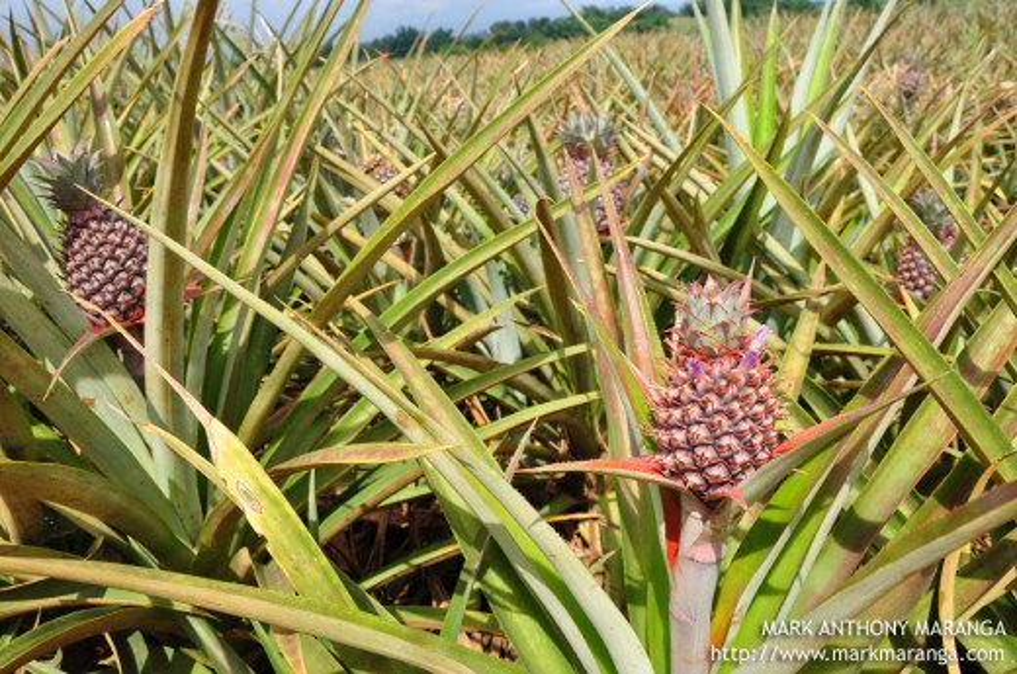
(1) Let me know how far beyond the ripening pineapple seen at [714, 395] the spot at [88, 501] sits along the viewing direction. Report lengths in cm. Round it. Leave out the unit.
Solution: 19
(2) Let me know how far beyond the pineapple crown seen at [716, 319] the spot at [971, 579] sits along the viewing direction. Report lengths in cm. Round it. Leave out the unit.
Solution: 16
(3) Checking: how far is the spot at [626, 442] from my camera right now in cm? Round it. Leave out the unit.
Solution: 86
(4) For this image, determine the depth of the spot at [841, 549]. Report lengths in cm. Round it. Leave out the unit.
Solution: 87
